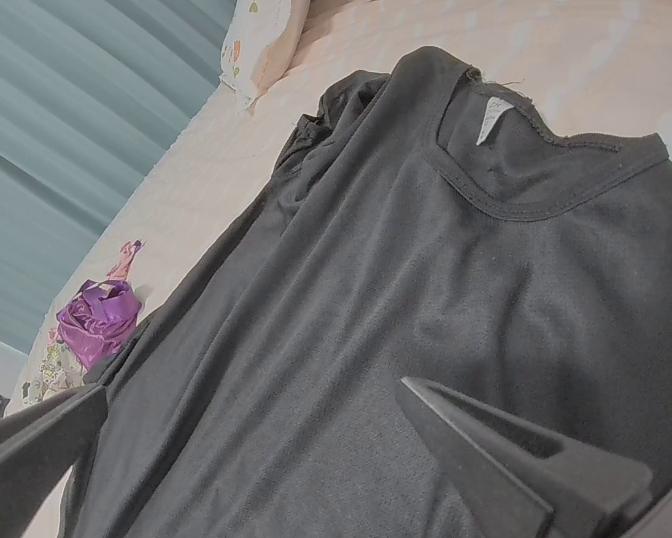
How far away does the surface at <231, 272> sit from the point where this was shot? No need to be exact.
30 cm
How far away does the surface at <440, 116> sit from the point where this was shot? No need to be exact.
22 cm
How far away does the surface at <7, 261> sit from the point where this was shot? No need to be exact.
138 cm
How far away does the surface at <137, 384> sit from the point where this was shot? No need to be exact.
30 cm
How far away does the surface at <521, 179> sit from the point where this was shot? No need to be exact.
16 cm
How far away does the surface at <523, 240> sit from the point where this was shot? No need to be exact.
15 cm
